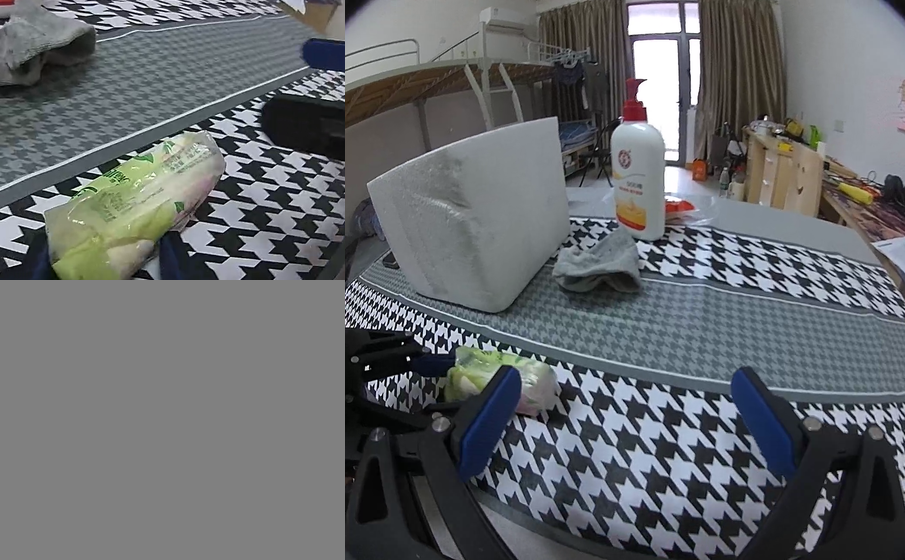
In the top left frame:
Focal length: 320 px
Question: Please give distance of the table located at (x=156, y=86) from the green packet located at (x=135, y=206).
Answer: The vector from the table located at (x=156, y=86) to the green packet located at (x=135, y=206) has a length of 129mm.

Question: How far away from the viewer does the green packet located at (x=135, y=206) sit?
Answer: The range from the camera to the green packet located at (x=135, y=206) is 103mm.

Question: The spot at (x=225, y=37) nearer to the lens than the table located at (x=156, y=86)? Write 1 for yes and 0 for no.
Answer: 0

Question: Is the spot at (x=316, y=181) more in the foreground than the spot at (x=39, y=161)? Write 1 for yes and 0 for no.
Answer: 0

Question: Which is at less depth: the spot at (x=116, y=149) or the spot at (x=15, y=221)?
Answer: Between the spot at (x=116, y=149) and the spot at (x=15, y=221), the lens is nearest to the spot at (x=15, y=221).

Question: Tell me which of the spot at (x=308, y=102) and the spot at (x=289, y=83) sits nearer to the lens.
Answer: Between the spot at (x=289, y=83) and the spot at (x=308, y=102), the nearer to the camera turns out to be the spot at (x=308, y=102).

